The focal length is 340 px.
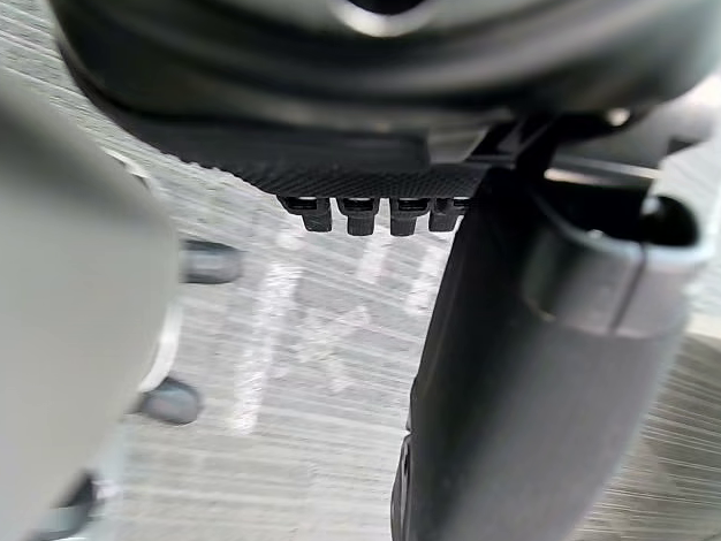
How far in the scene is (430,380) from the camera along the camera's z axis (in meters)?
0.07

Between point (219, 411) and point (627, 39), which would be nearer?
point (627, 39)

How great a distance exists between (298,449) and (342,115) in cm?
69.6

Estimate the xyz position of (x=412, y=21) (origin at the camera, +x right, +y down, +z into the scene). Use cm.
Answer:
(0.6, -2.7, 3.9)

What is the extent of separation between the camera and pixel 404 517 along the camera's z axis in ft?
0.26

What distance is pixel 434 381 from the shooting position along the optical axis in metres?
0.07

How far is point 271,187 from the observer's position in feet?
0.30

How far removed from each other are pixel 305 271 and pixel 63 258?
0.42 m

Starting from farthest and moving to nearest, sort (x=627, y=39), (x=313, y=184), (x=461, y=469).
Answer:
(x=313, y=184) > (x=461, y=469) > (x=627, y=39)

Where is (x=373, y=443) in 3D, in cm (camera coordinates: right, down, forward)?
(2.9, 35.0, 67.4)

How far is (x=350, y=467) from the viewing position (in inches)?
26.27

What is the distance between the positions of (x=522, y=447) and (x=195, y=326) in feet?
1.94

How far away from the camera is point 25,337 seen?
0.16m

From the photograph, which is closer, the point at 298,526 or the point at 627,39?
the point at 627,39

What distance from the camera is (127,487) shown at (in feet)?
1.86

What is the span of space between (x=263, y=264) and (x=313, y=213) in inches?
18.85

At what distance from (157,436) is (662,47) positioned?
0.71 meters

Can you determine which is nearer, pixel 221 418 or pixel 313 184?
pixel 313 184

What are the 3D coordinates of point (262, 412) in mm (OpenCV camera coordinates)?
(-173, 254, 609)

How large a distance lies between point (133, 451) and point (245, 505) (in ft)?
0.72

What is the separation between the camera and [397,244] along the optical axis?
0.64 metres

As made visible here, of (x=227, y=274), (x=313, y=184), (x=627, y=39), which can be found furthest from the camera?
(x=227, y=274)

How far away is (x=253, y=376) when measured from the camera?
0.60 metres
